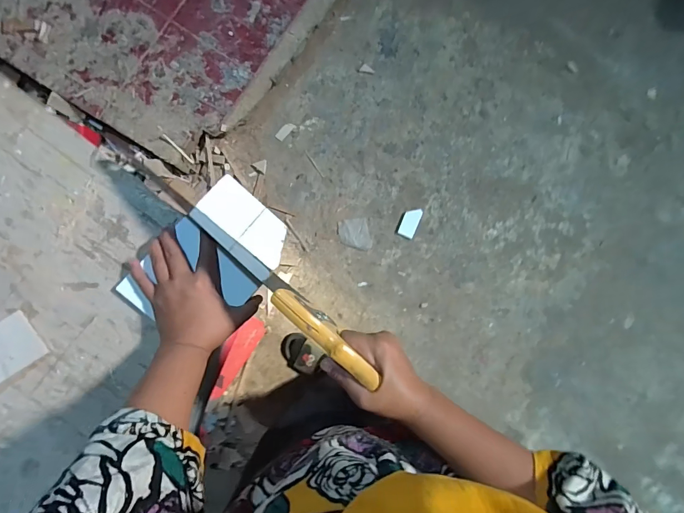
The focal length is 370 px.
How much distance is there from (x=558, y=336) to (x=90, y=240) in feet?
4.214

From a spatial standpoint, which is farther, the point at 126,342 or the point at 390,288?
the point at 390,288

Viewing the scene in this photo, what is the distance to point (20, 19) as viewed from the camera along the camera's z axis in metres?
1.048

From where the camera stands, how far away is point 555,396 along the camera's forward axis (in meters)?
1.167

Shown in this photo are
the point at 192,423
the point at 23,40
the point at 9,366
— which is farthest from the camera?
the point at 23,40

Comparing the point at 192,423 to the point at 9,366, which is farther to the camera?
the point at 192,423

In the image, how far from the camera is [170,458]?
315mm

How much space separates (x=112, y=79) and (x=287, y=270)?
74.8 cm

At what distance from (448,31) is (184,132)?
2.949ft

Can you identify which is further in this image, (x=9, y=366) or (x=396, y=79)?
(x=396, y=79)

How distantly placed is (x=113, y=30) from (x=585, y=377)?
1792 mm

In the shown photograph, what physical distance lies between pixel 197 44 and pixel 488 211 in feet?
3.360

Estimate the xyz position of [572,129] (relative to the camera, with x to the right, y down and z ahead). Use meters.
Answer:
(0.766, -0.420, 1.223)

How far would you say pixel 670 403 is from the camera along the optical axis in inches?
47.75

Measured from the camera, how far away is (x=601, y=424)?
1201 millimetres

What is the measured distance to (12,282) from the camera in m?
0.458

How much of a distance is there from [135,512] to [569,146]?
4.673 ft

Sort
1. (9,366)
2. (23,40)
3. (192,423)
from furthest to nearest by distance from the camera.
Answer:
(23,40) → (192,423) → (9,366)

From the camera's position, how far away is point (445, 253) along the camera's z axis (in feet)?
3.931

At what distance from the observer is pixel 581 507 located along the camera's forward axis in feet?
0.998

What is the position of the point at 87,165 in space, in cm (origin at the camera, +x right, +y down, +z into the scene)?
(-32.7, -11.7, 47.3)

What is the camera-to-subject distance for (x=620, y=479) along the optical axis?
3.857 ft

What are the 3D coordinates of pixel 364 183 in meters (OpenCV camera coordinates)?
(0.073, -0.238, 1.199)
